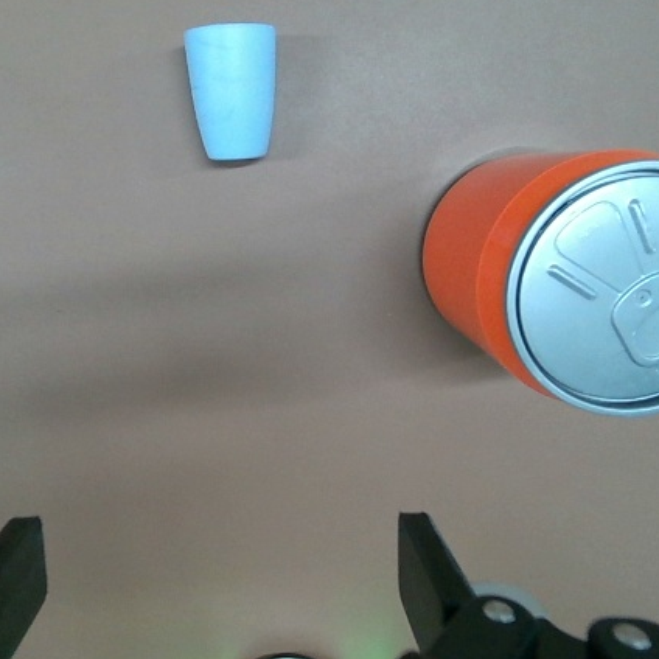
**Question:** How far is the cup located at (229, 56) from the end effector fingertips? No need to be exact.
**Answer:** 404 mm

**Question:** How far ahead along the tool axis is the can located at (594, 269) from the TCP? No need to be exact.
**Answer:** 217 mm

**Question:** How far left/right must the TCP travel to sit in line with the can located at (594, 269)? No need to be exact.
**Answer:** 222 mm right

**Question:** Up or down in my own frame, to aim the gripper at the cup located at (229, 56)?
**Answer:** up

